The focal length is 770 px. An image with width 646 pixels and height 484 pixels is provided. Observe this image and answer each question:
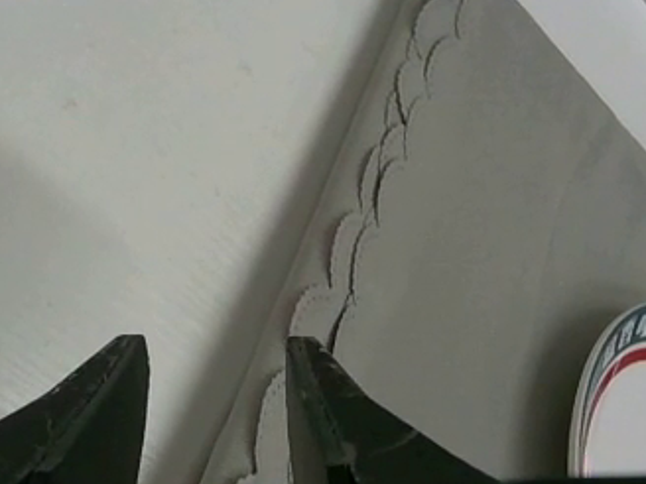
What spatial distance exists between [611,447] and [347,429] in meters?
0.284

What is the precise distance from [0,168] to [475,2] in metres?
0.222

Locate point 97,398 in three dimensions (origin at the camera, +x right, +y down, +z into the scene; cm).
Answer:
(-3.1, 2.2, 10.4)

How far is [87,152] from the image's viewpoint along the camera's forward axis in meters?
0.237

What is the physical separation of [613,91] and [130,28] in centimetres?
30.9

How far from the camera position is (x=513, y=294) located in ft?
1.092

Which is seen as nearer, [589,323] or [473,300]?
[473,300]

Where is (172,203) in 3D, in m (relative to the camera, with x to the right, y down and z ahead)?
(-0.050, -0.013, 0.251)

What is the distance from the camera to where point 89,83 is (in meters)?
0.245

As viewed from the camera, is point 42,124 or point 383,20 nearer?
point 42,124

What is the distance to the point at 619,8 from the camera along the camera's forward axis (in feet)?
1.650

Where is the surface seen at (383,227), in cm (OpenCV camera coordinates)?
(2.1, -0.5, 28.6)

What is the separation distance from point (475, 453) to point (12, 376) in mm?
175

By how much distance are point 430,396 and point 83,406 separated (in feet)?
0.666

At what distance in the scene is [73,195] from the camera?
0.230 m

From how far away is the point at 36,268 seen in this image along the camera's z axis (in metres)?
0.216

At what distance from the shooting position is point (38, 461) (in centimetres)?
8.2

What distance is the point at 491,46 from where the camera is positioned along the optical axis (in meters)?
0.354

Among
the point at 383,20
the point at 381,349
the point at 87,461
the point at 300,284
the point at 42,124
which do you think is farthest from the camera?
the point at 383,20

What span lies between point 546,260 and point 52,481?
0.304 m

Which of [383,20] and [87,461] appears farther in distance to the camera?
[383,20]

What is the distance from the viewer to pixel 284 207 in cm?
28.0

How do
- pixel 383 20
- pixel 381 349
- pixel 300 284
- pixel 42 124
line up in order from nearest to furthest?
pixel 42 124 → pixel 300 284 → pixel 381 349 → pixel 383 20
